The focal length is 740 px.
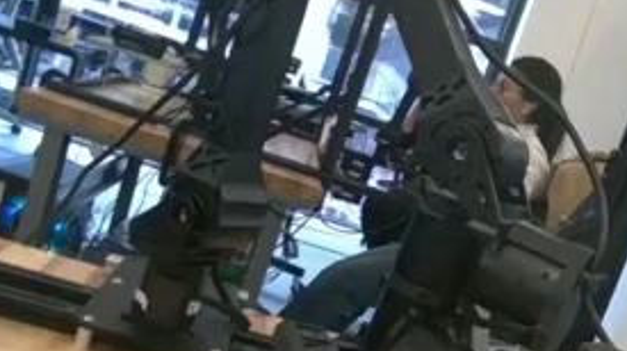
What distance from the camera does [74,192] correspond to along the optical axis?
7.357 ft

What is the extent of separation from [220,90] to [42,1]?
12.423ft

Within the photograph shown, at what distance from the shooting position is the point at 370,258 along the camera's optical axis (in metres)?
2.38

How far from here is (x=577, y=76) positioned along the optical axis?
4.16 m

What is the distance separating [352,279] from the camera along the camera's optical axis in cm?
229.5

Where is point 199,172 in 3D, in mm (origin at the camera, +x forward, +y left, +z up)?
(620, 91, 1)

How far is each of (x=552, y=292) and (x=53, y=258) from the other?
1.797 ft

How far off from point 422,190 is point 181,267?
23.4cm

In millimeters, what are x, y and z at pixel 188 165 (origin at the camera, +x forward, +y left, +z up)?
(626, 101, 7)

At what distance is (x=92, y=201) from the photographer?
273.0 centimetres

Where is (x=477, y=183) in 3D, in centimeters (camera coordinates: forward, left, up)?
(48.5, -11.0, -0.6)

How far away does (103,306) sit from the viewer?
2.168 ft

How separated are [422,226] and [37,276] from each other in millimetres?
384

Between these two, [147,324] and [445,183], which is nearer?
[445,183]

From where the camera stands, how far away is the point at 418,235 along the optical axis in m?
0.51

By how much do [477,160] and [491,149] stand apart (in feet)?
0.04

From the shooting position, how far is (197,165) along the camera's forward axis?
24.66 inches

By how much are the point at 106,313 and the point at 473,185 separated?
0.34 metres

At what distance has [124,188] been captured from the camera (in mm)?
3101
